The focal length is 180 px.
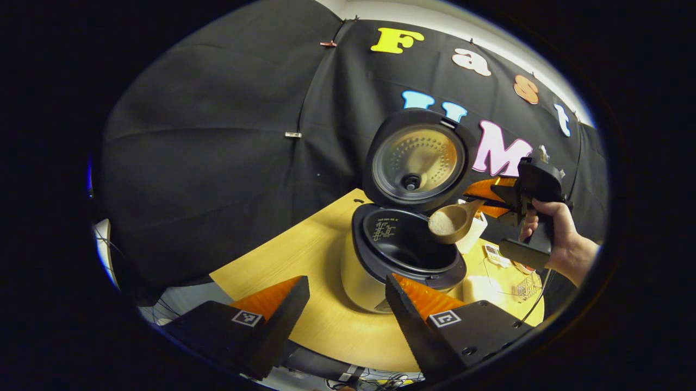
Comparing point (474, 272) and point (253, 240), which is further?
point (253, 240)

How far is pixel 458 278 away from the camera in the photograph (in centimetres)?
22.6

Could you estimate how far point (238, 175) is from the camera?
0.648 meters

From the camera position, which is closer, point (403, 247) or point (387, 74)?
point (403, 247)

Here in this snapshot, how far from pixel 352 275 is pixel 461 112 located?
0.914 metres

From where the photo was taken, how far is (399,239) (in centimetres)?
42.7

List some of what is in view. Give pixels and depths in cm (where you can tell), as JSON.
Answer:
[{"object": "wooden spoon", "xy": [448, 222]}, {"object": "wire basket", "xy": [524, 285]}, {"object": "rice cooker", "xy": [370, 271], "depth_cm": 22.4}]

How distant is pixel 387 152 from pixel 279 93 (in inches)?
26.35

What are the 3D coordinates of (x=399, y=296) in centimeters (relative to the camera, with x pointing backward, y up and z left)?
(-10.3, -8.0, -3.7)

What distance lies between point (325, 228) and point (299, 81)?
2.699ft

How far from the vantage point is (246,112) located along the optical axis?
20.83 inches

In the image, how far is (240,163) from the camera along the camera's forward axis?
631 millimetres

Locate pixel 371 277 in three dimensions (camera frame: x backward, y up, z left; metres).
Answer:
(-0.219, -0.124, -0.033)

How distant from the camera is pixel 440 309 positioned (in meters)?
0.074

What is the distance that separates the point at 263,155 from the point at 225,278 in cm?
65.5

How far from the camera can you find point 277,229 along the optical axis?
3.379 ft

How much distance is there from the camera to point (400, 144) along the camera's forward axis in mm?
314
